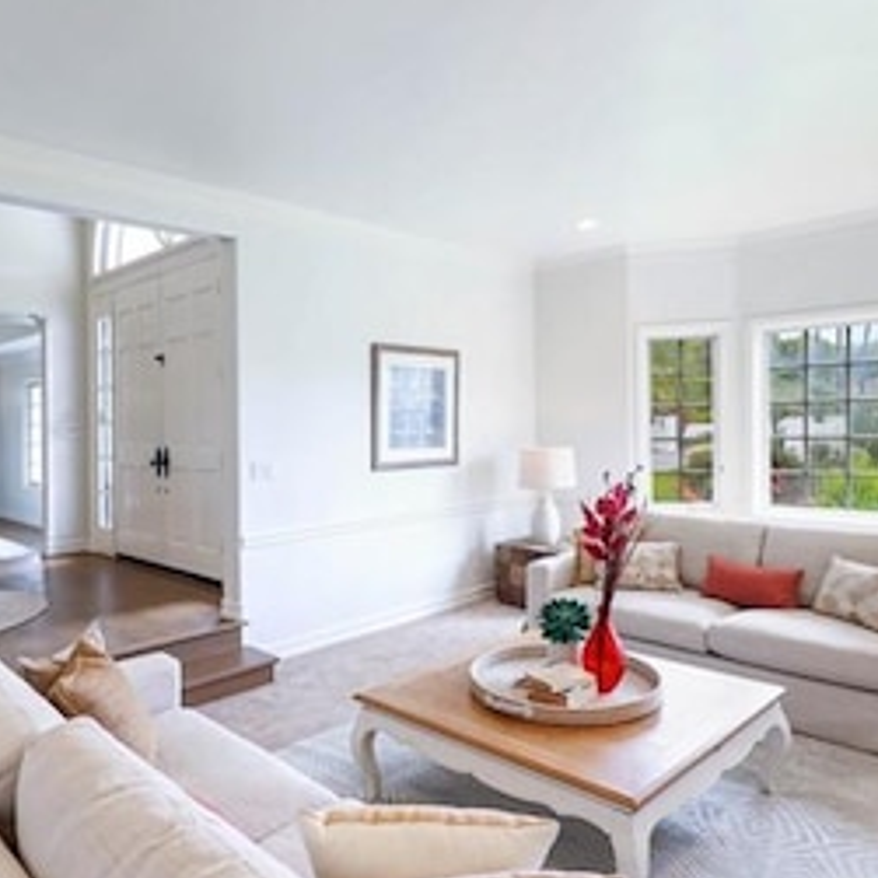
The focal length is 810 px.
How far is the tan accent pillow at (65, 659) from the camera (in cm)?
213.3
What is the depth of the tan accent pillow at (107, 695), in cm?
198.0
